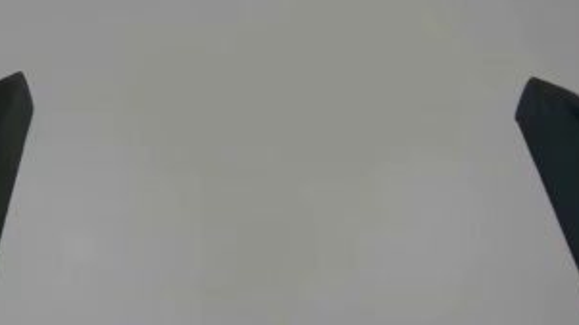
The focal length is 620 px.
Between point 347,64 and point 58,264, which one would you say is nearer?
point 58,264

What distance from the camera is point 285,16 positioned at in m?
0.39

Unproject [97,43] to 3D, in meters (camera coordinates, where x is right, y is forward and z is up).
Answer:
(-0.116, 0.359, 0.072)

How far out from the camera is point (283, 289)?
0.26m

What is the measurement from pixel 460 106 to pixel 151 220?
0.18 metres

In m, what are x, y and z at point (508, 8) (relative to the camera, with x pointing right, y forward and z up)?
(0.141, 0.412, 0.100)

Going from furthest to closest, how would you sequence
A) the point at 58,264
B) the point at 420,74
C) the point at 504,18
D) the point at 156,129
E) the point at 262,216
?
the point at 504,18, the point at 420,74, the point at 156,129, the point at 262,216, the point at 58,264

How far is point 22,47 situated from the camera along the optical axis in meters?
0.35

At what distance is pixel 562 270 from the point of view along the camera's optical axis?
27.8cm

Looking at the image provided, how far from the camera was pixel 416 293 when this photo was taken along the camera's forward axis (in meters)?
0.26

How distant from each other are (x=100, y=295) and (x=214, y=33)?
0.600 ft

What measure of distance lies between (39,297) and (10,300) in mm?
12

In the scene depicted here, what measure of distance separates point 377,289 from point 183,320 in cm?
8.0

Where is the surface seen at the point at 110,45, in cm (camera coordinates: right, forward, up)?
(-10.7, 35.9, 7.0)

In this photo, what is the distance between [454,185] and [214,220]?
115 millimetres

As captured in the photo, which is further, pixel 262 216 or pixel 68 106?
pixel 68 106

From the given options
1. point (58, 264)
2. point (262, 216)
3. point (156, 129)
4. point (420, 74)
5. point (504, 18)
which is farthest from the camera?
point (504, 18)

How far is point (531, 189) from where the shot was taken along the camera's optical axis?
0.31m

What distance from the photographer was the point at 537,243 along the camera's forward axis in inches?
11.25

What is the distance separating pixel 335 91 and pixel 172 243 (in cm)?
13.0

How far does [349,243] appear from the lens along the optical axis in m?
0.28

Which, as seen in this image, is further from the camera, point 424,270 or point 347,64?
point 347,64

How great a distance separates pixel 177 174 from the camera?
29.6cm
